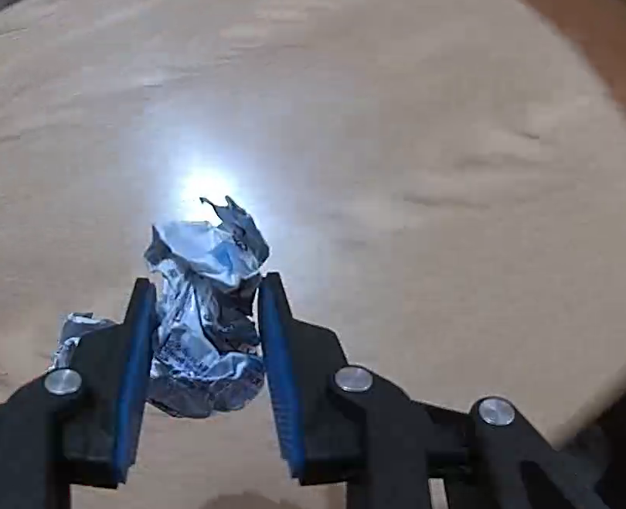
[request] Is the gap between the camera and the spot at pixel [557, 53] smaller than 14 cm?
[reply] Nope
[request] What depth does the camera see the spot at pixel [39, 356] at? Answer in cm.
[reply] 22.7
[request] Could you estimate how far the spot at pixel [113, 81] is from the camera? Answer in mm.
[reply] 308
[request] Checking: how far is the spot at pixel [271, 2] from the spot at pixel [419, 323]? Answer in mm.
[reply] 260
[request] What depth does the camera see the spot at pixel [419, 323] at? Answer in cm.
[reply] 22.6
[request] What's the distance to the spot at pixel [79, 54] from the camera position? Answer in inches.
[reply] 12.8
